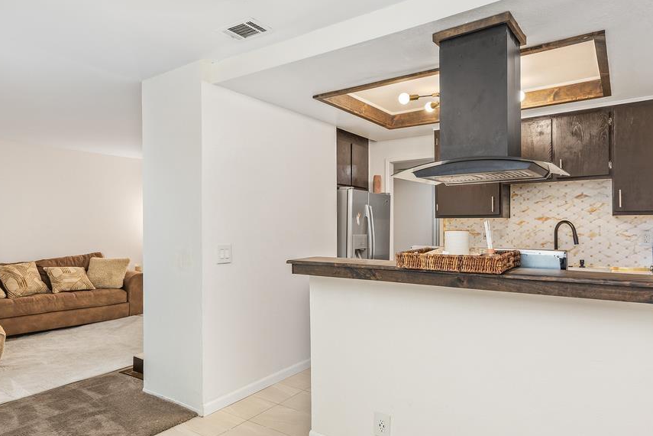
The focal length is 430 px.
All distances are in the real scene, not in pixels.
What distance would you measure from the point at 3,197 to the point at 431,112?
18.6 feet

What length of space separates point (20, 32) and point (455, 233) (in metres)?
2.72

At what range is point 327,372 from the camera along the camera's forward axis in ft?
8.00

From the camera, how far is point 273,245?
3592mm

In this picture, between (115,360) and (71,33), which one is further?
(115,360)

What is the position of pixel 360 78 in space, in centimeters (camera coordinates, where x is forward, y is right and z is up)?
(295, 23, 92)

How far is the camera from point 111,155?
23.6 feet

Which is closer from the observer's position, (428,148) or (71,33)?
(71,33)

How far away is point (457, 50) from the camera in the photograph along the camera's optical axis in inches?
86.8

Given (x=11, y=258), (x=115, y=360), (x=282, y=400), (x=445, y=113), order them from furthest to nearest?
(x=11, y=258) → (x=115, y=360) → (x=282, y=400) → (x=445, y=113)

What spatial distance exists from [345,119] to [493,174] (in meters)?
2.08

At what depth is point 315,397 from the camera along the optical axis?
2.48 meters

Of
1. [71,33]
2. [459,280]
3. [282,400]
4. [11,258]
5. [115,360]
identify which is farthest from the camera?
[11,258]

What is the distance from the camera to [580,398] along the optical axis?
5.49 ft

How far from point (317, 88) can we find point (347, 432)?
227 centimetres

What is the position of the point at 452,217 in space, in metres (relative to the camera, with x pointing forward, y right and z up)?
(4.08, 1.20, 0.00)

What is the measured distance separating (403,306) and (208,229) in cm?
153

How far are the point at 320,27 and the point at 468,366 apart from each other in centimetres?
198

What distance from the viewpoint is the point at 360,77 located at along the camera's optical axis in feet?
9.64

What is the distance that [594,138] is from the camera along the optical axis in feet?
11.1

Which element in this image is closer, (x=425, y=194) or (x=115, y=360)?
(x=115, y=360)

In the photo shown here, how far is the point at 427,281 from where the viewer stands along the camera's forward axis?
1971 millimetres

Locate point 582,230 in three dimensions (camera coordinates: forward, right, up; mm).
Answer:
(3616, 2171, -110)
